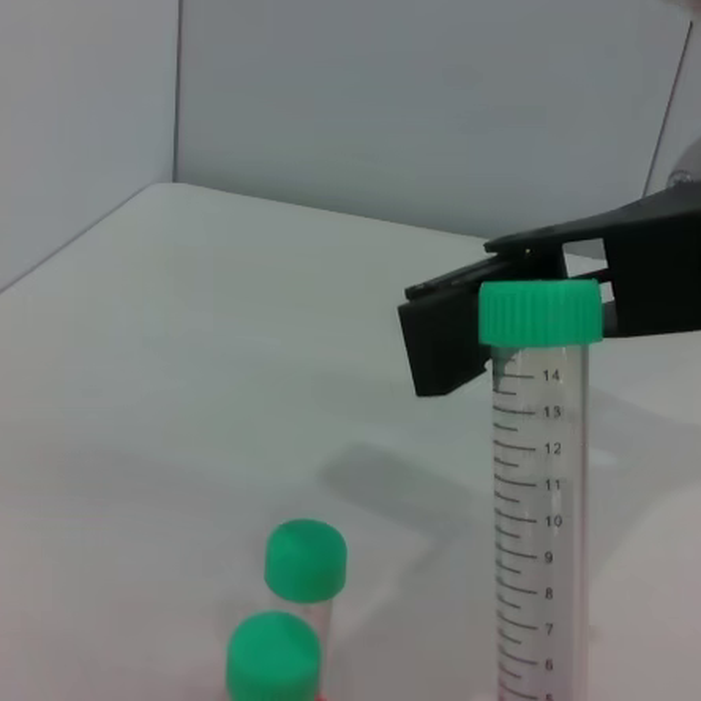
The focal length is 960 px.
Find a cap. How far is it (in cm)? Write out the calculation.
Location: (273, 654)
Edge pixels: (228, 656), (319, 656)
Size in the image = 319 − 228 = 91 px
Real size ≈ 2.0 cm
Depth = focal length × real size / size in the image = 960 × 2.0 / 91 = 21.1 cm
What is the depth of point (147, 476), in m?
0.441
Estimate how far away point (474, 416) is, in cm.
51.8
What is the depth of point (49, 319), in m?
0.554
